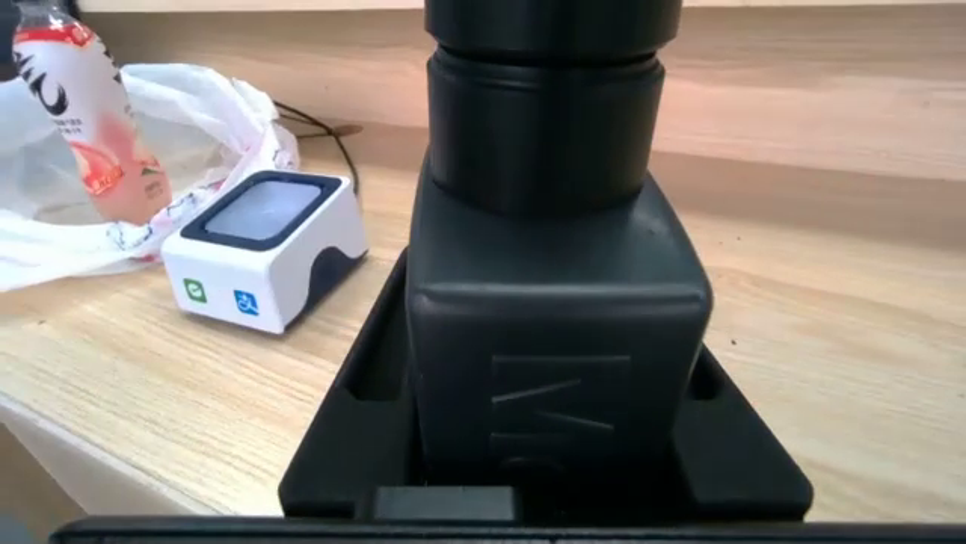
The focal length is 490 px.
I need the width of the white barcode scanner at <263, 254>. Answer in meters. 0.140
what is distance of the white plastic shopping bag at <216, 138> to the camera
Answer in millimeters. 557
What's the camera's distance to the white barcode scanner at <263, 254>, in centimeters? 30.2
